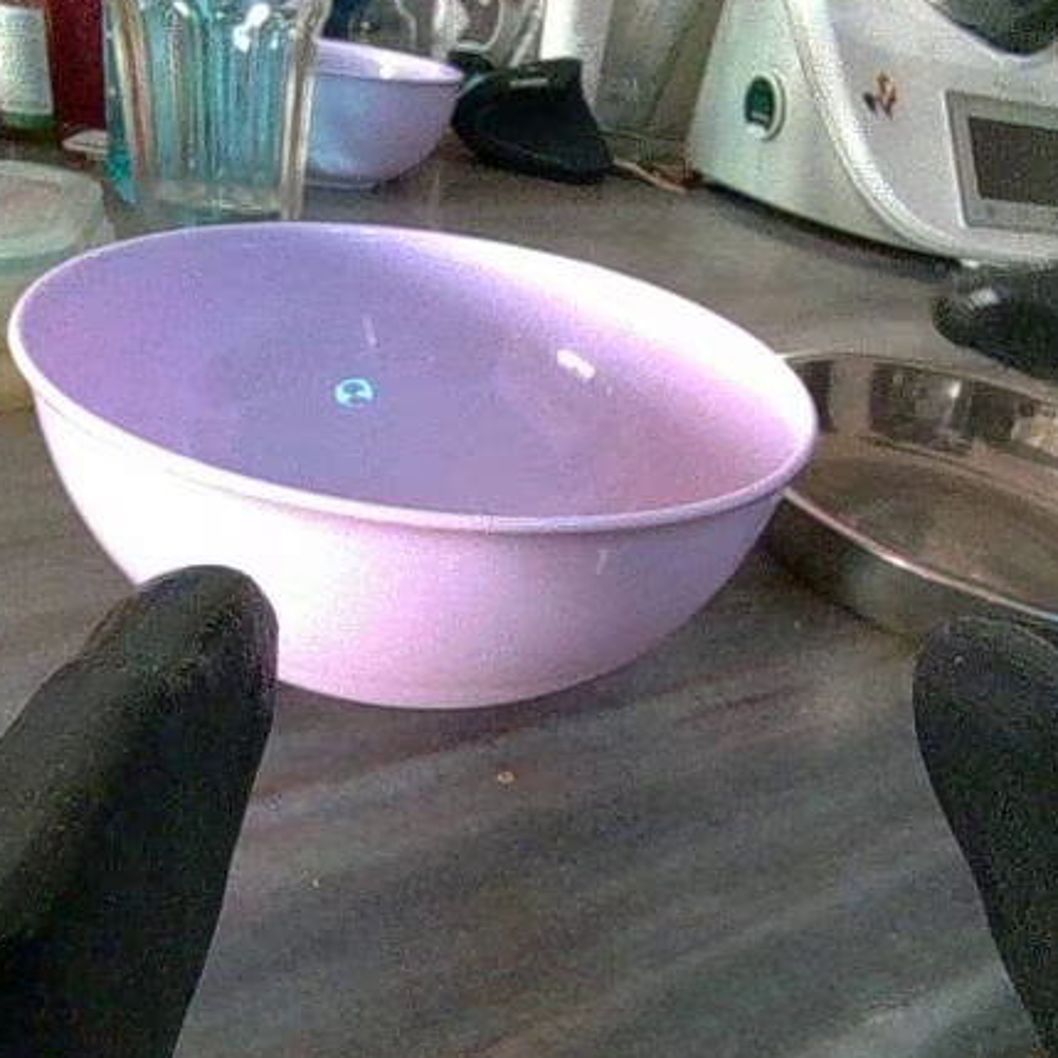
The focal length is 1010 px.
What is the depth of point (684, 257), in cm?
52.6
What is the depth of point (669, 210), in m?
0.617
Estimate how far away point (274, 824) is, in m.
0.164
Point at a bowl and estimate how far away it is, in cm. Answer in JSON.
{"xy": [395, 455], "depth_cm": 24.3}
